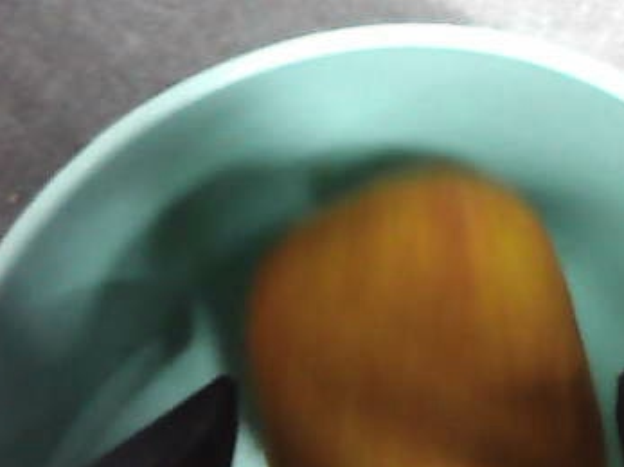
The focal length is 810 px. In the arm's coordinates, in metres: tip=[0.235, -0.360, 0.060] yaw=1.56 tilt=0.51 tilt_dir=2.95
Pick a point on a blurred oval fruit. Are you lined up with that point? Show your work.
Blurred oval fruit: at (421, 388)
Spot straight below the gripper: (437, 396)
Error right in the image ≈ -0.004 m
Error up in the image ≈ 0.002 m
Image right, in the arm's axes = (cos(yaw), sin(yaw)) = (cos(1.56), sin(1.56)) = (0.011, 1.000)
Image up, in the arm's axes = (-sin(yaw), cos(yaw)) = (-1.000, 0.011)
Move = error right × image right + error up × image up = -0.004 × (0.011, 1.000) + 0.002 × (-1.000, 0.011) = (-0.002, -0.004) m
Goal = tip + move = (0.235, -0.360) + (-0.002, -0.004) = (0.233, -0.364) m
Length of the move = √((-0.002)² + (-0.004)²) = 0.004 m
Lined up (within 0.02 m)? 0.004 < 0.02, so yes
